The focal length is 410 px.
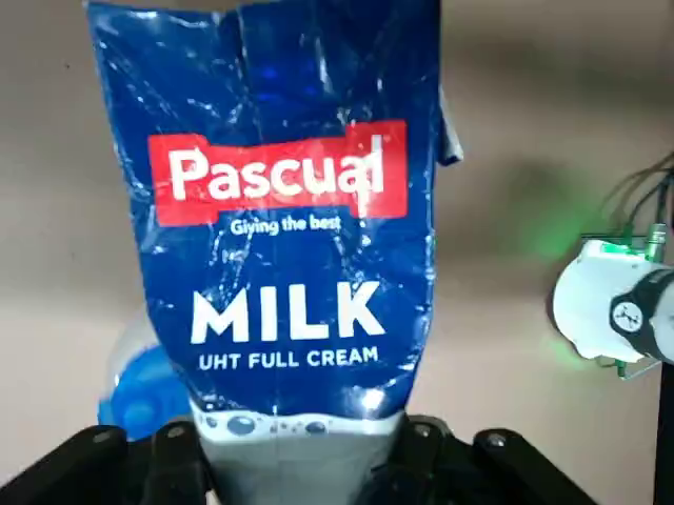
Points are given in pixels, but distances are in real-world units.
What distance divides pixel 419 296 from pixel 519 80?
23.73 inches

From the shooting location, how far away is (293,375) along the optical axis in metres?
0.09

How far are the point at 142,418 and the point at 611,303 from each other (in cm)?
58.0

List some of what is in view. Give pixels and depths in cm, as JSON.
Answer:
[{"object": "carton", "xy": [283, 221], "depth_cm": 8.6}]

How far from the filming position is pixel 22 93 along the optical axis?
1.334 feet

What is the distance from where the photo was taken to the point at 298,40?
78 millimetres

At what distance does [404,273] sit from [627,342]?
22.57 inches

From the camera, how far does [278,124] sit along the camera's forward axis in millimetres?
82

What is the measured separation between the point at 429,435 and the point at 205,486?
0.06 metres

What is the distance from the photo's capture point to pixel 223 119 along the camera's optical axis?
8.2 centimetres

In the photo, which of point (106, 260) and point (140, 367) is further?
point (106, 260)

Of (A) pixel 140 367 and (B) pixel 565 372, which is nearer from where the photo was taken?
(A) pixel 140 367

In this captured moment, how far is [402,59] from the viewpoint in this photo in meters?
0.08

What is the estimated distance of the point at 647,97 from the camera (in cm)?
65.3

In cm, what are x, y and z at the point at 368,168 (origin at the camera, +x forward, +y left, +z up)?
(8.4, -0.6, 1.8)

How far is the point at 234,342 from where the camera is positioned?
0.09 m

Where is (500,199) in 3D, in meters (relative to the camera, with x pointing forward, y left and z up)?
(0.588, -0.234, 0.085)

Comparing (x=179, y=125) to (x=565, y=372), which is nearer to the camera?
(x=179, y=125)
